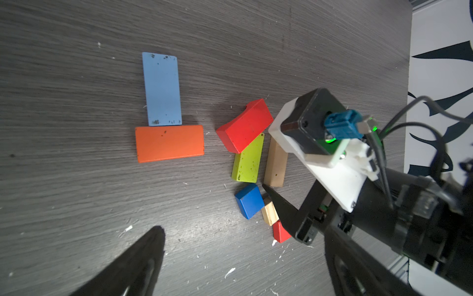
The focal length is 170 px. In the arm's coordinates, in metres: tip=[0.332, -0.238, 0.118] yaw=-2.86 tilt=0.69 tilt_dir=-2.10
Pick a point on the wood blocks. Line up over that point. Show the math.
Wood blocks: pixel (247, 164)
Where the gripper would land: (192, 189)
Gap right in the image ≈ 0.064 m
Gap up in the image ≈ 0.022 m
Image right, in the arm's axes = (cos(yaw), sin(yaw)) = (cos(-2.86), sin(-2.86)) = (-0.961, -0.278)
Image up, in the arm's axes = (-sin(yaw), cos(yaw)) = (0.278, -0.961)
Move = gap right * image right + gap up * image up = 0.064 * (-0.961, -0.278) + 0.022 * (0.278, -0.961) = (-0.055, -0.039) m
New position = tip + move = (0.332, -0.238) + (-0.055, -0.039) = (0.277, -0.277) m
Length of the move = sqrt((-0.055)^2 + (-0.039)^2) = 0.067 m
Lined up before the move (within 0.02 m)? 0.067 >= 0.02, so no
